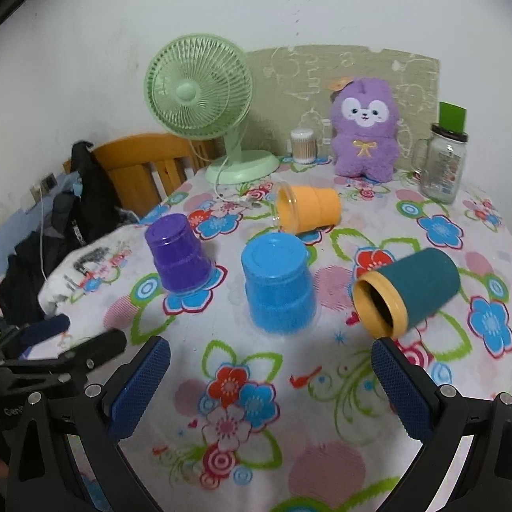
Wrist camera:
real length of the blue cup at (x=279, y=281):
93 mm
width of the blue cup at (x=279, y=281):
56 mm
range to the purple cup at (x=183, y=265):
259 mm
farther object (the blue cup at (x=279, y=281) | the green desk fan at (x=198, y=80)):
the green desk fan
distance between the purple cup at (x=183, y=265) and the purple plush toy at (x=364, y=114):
413 mm
